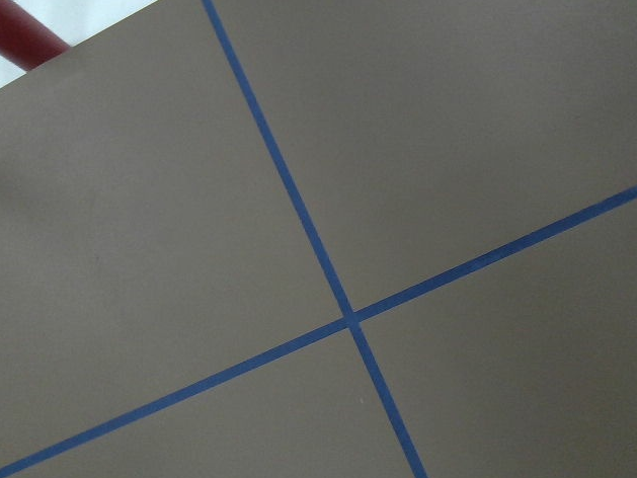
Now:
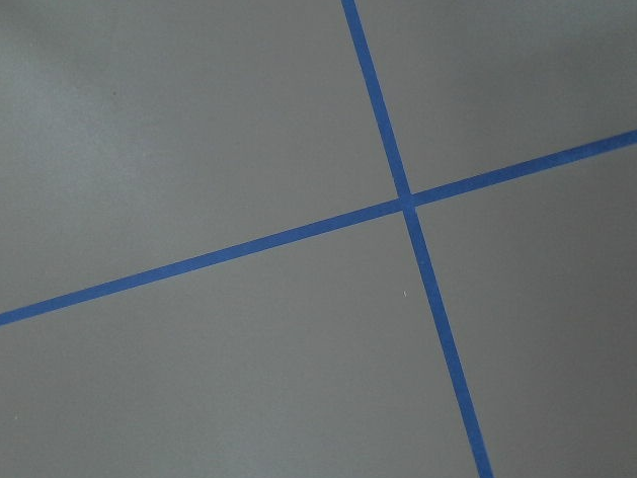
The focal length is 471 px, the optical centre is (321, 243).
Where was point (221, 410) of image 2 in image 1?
out of view
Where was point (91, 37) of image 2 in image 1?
[75, 213]
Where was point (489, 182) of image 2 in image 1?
[417, 293]
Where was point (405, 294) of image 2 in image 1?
[361, 401]
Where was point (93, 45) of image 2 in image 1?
[77, 219]
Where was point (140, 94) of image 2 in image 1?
[119, 255]
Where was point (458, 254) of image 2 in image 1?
[401, 360]
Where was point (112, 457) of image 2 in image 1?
out of view
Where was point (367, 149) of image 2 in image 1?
[311, 278]
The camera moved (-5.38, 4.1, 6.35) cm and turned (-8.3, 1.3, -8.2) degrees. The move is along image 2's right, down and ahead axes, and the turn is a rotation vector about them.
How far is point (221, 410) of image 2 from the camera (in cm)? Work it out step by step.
Match in image 1: out of view, so can't triangulate
Estimated depth ~ 37.4 cm
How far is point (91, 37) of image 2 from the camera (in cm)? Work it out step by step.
Match in image 1: (75, 213)
Lens distortion: small
Without the rotation = (75, 213) rotated by (8.3, -1.3, 8.2) degrees = (67, 105)
Shift in y = 105 - 37 = 68 px
Pixels from centre = 105 - 243 = -138 px
Depth = (focal length * move down - pixels from centre * move ahead) / shift = (471 * 4.1 - (-138) * 6.35) / 68 = (1931.1 - (-876.3)) / 68 = 2807.4 / 68 = 41.3 cm
